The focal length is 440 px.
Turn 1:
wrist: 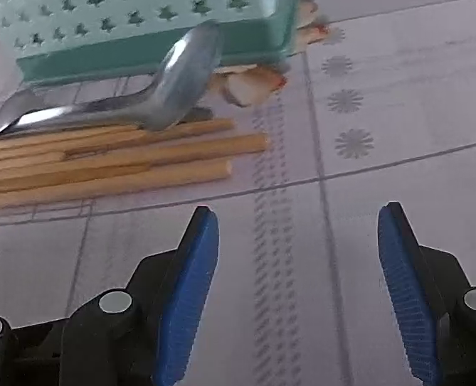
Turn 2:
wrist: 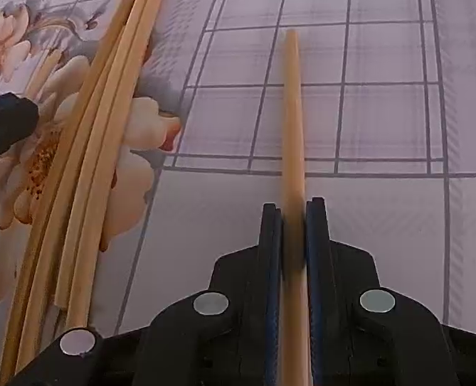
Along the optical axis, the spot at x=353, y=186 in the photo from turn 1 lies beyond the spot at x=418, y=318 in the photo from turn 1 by 2.8 inches.
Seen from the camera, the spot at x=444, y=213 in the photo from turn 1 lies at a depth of 5.3 inches.
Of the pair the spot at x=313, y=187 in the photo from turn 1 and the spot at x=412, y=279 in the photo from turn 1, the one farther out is the spot at x=313, y=187 in the photo from turn 1.
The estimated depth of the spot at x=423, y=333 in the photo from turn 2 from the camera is 2.7 inches.
